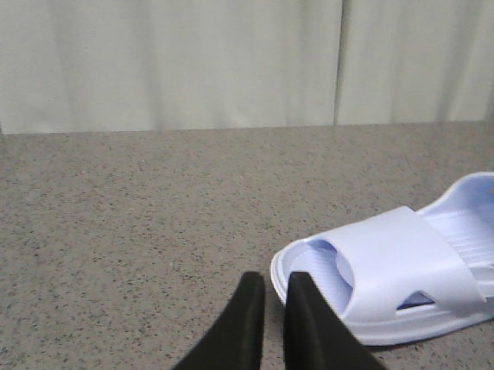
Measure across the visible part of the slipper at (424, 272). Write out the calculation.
Physical span ≈ 9.4 cm
Opposite edges: (404, 207), (444, 332)
Apparent span = √((444 - 404)² + (332 - 207)²) = 131 px
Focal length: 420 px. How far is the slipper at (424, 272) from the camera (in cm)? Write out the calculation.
Distance = focal length × physical span / apparent span = 420 × 9.4 / 131 = 30.1 cm
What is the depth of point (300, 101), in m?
0.601
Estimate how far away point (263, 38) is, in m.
0.546
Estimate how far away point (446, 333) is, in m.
0.302
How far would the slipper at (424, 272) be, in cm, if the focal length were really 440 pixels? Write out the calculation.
Distance = focal length × physical span / apparent span = 440 × 9.4 / 131 = 31.6 cm
